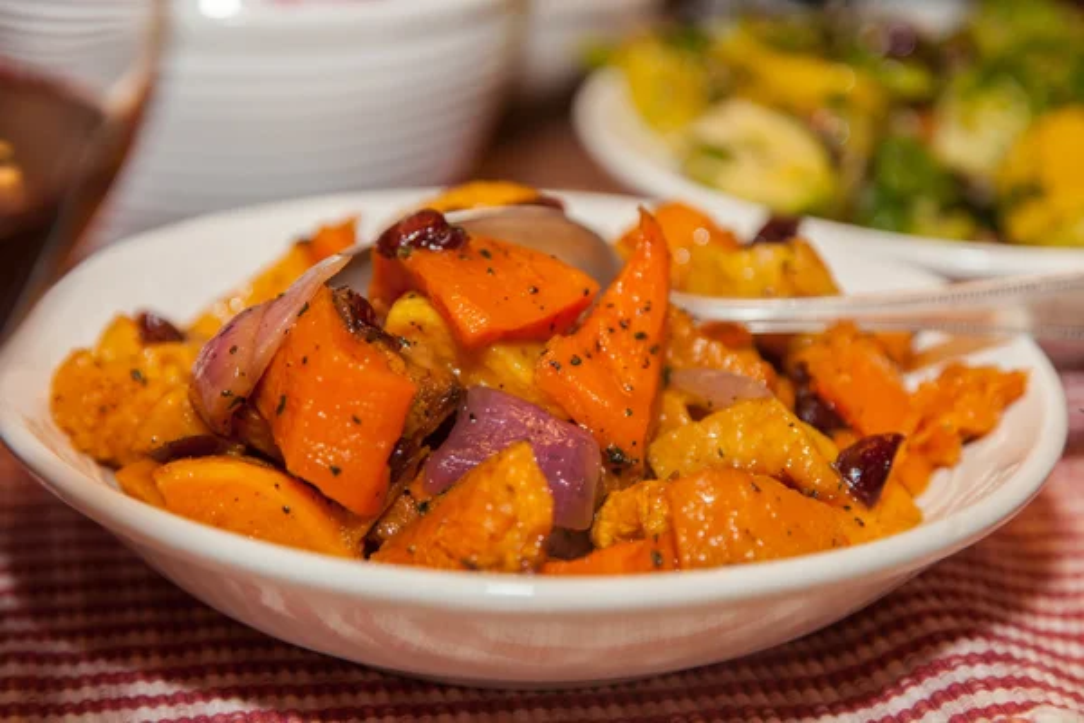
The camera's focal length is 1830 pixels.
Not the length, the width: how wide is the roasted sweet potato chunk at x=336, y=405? 2.6 centimeters
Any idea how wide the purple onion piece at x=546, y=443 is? 2.6 centimeters
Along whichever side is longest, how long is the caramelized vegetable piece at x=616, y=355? 4.4 centimeters
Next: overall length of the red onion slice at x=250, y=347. 3.6 centimeters
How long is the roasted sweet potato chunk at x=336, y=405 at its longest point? 3.7 centimeters
